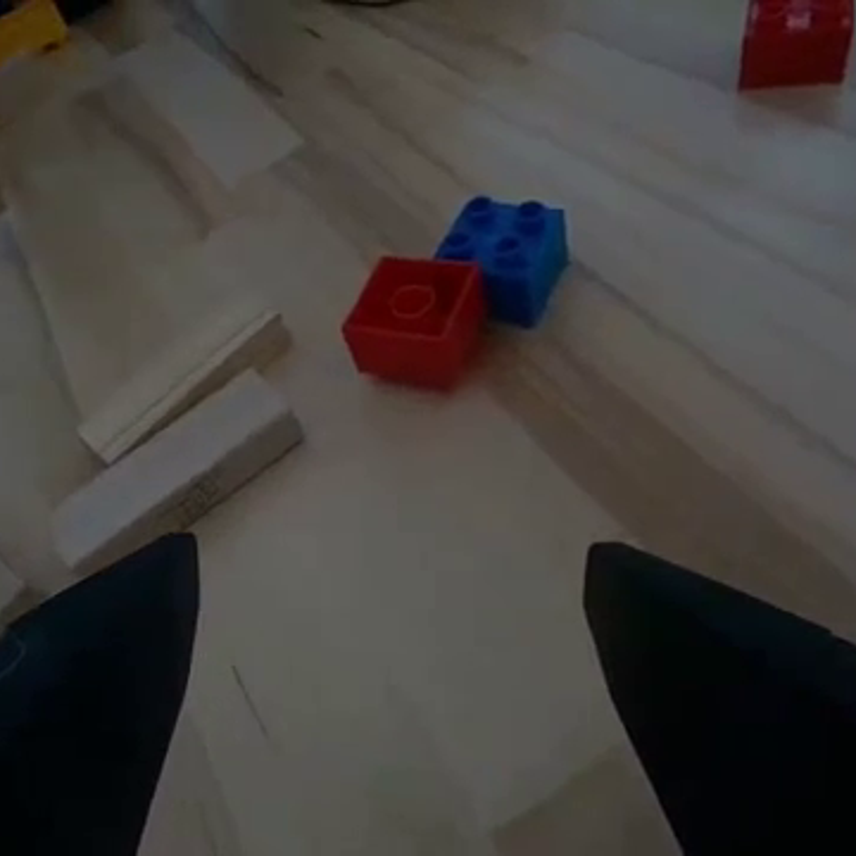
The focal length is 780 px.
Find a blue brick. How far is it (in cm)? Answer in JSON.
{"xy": [502, 236], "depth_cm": 22.8}
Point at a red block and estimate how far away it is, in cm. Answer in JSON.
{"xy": [412, 324], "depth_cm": 21.8}
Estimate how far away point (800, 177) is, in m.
0.24
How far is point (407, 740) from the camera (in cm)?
16.8
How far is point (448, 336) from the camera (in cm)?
21.1
